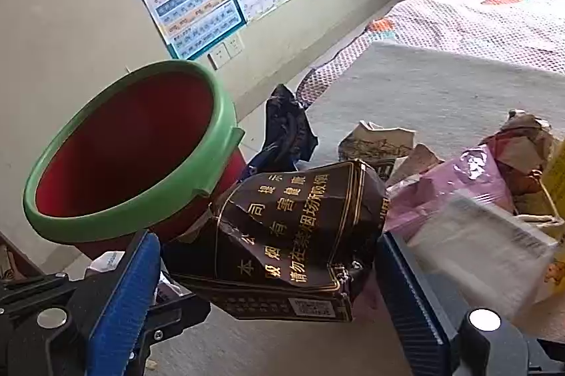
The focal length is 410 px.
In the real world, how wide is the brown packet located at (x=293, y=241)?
5.2cm
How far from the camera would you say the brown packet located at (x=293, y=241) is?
11.1cm
